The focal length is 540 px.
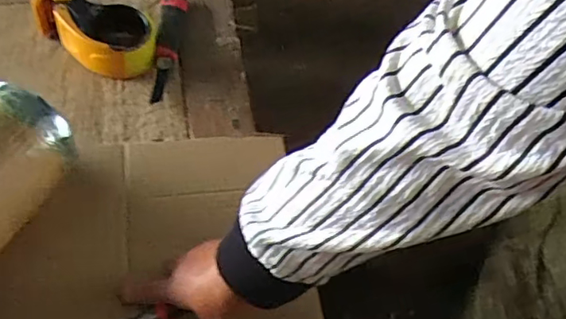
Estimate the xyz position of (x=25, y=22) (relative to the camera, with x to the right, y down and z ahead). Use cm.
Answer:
(-37.6, -19.9, 76.0)

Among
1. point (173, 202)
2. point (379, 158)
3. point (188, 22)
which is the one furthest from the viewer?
point (188, 22)

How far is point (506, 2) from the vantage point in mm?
273

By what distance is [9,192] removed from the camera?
1.619ft

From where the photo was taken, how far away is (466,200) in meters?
0.352

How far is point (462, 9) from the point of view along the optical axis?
12.14 inches

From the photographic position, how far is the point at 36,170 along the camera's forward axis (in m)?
0.511

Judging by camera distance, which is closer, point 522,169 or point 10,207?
point 522,169

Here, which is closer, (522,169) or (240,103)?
(522,169)

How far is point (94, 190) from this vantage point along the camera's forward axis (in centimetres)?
59.3

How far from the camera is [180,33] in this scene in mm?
773

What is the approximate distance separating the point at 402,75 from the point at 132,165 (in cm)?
38.5

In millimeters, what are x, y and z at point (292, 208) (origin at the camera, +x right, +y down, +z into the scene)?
(6, 37, 406)

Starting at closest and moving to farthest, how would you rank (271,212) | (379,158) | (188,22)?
(379,158) < (271,212) < (188,22)

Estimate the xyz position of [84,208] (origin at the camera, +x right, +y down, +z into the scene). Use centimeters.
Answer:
(-22.4, 5.5, 58.4)

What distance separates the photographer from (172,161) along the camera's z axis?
64.6 cm

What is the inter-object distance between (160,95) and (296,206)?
36.8cm

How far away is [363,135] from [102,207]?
355 mm

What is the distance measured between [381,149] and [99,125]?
43.3cm

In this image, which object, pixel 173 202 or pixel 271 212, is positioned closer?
pixel 271 212

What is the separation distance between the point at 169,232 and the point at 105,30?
30.9 centimetres

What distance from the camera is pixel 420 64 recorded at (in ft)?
1.083

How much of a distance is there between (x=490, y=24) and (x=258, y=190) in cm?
22.4
